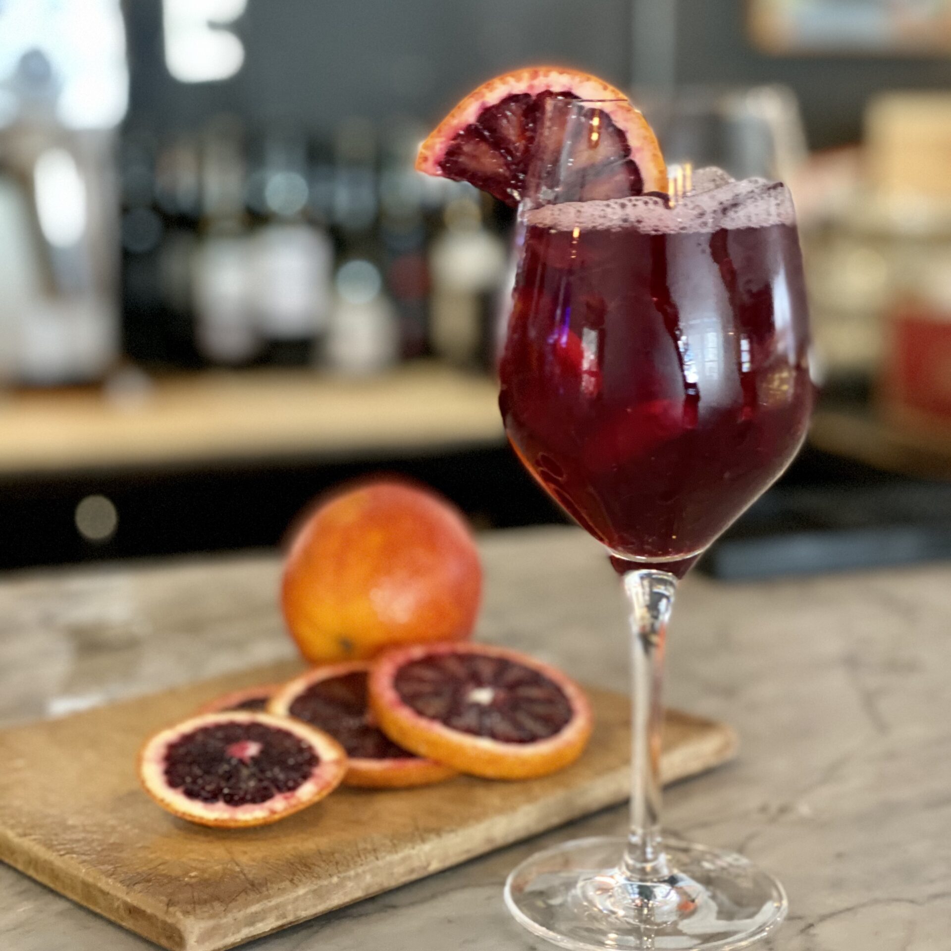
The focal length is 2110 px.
Roughly how far is the red sangria drink at (659, 360) from the blood orange slice garnish at (514, 126) in the actual scene? Answer in cm. 8.9
Range to the spot at (691, 452)? Answer in cm. 60.8
Depth estimate for the blood orange slice garnish at (514, 126), please. Answer in cm. 63.4
Q: distance between the spot at (691, 452) and the glass stem at (646, 719)? Answer in cm. 8.0
Find the depth of the spot at (797, 701). Answer in cm. 77.0
From where this photo was taken, how far away is the red sangria drink at (659, 360)? Answer in cm. 60.1
Distance to the spot at (691, 737) exceeds distance to the spot at (604, 437) by how much? Answer in cm. 9.6
